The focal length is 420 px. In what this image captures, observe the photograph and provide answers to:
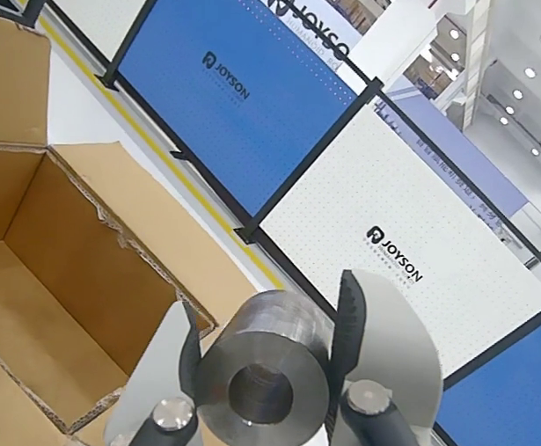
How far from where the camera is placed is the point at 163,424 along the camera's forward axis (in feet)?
0.269

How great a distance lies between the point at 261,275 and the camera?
7.774ft

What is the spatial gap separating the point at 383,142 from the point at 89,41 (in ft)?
7.272

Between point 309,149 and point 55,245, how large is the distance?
2.214 m

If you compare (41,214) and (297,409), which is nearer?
(297,409)

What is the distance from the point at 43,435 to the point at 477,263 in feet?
7.778

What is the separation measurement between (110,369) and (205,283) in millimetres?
167

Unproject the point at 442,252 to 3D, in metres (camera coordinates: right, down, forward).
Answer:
(0.953, 0.187, 2.334)

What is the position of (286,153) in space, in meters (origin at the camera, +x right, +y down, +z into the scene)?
(0.097, -0.394, 2.711)

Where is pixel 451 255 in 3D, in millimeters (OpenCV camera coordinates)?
(999, 200, 2311)

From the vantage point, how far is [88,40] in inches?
126.04

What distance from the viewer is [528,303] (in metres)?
2.148

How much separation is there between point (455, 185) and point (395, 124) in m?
0.487

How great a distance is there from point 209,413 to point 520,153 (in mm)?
9331

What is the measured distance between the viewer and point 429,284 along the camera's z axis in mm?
2369

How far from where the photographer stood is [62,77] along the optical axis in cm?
254.3

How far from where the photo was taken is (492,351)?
222.8cm

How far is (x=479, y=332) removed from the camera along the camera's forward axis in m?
2.257

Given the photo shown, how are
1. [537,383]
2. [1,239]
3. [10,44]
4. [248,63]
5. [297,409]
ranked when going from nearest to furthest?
1. [297,409]
2. [10,44]
3. [1,239]
4. [537,383]
5. [248,63]

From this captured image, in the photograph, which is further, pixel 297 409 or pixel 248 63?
pixel 248 63

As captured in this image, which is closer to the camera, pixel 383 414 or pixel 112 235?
pixel 383 414

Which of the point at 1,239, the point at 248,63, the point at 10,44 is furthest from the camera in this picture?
the point at 248,63

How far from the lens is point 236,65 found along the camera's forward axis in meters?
2.824
